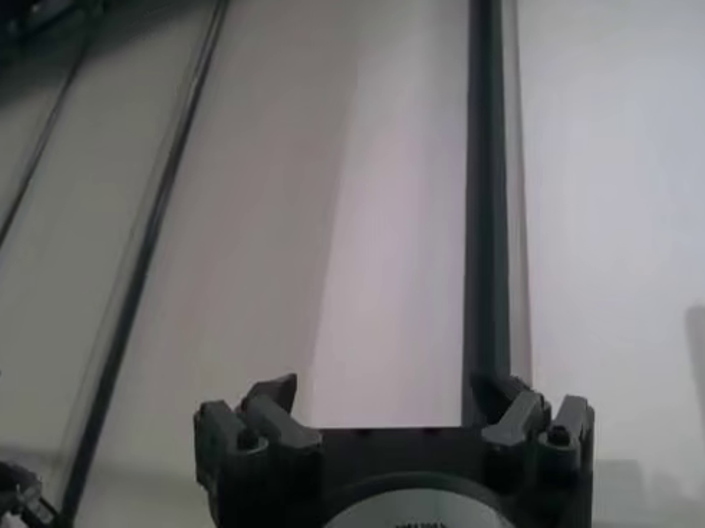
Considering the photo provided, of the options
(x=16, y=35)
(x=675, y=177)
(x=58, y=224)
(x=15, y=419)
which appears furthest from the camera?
(x=16, y=35)

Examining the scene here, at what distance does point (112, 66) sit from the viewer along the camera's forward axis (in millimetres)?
2495

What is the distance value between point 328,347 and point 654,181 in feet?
2.814

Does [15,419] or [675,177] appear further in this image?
[15,419]

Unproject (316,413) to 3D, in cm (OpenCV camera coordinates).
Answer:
(-8.7, 36.9, 115.9)

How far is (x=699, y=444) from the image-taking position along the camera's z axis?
0.817m

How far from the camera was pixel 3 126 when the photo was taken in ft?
9.504

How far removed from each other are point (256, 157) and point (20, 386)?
1195 mm

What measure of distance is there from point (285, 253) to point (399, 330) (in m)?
0.450

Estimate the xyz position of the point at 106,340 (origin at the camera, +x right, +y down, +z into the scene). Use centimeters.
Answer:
(-82.1, 25.7, 159.4)

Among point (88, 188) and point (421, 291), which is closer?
point (421, 291)

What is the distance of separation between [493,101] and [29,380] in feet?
5.995

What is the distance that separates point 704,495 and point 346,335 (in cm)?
78.3

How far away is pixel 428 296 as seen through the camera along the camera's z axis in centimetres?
115.1

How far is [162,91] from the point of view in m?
2.136

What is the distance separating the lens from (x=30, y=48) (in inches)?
127.70

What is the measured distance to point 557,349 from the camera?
3.255 ft

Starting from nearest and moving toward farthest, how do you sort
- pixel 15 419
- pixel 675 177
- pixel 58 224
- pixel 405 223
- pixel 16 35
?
pixel 675 177, pixel 405 223, pixel 15 419, pixel 58 224, pixel 16 35

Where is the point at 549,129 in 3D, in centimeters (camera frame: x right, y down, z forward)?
(50.6, -34.4, 120.4)

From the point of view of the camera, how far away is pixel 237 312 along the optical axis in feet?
4.590

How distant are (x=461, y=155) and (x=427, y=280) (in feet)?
1.185

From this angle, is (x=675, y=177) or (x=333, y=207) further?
(x=333, y=207)

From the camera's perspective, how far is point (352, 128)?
148.4 cm
